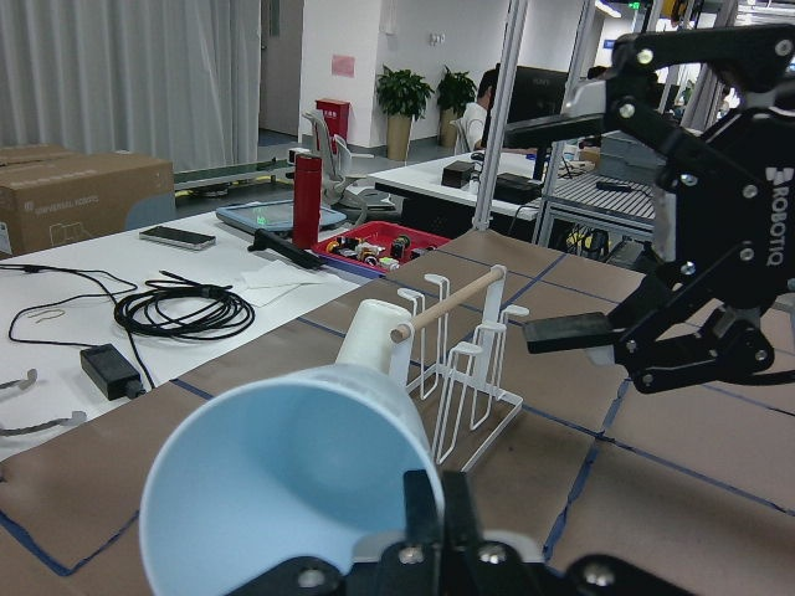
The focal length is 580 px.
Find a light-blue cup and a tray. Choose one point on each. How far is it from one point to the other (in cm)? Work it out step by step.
Light-blue cup: at (286, 468), depth ≈ 20.7 cm
Tray: at (377, 232), depth ≈ 152.1 cm
Gap across the image ≈ 24.0 cm
Depth gap = 152.1 − 20.7 = 131.4 cm
Total distance = √(gap across the image² + depth gap²) = √(24.0² + 131.4²) = 133.6 cm
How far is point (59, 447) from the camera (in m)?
0.580
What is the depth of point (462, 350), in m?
0.539
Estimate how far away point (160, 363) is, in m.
0.885
